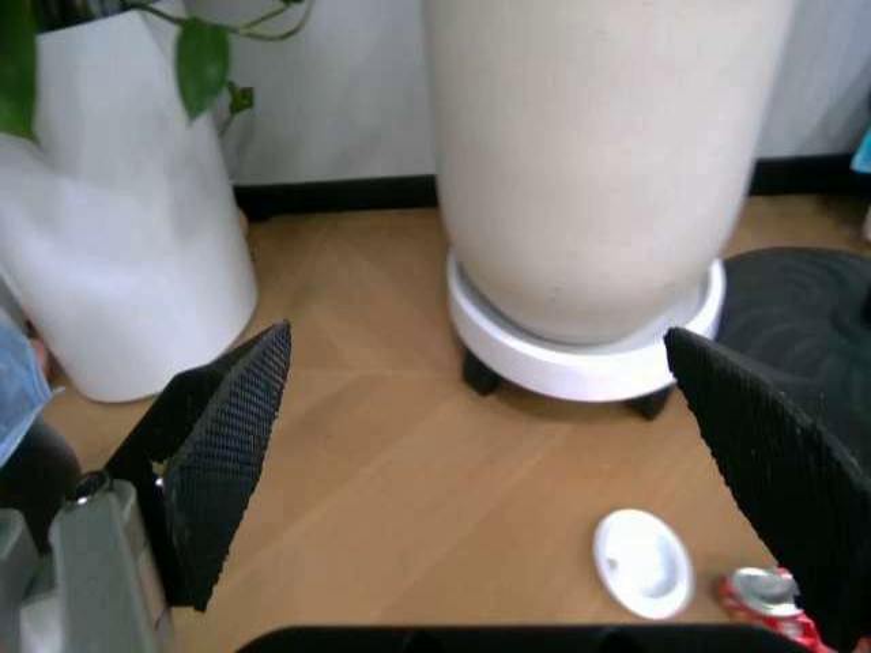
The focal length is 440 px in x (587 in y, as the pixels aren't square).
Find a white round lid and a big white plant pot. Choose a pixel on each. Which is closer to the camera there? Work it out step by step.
White round lid: pixel (643, 562), depth ~ 48.8 cm
Big white plant pot: pixel (592, 163), depth ~ 43.5 cm
Compare the depths: 43.5 < 48.8
Closer: big white plant pot
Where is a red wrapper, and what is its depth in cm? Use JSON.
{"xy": [762, 597], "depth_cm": 44.0}
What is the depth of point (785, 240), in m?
0.84
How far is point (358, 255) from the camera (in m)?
0.97
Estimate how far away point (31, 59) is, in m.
0.43
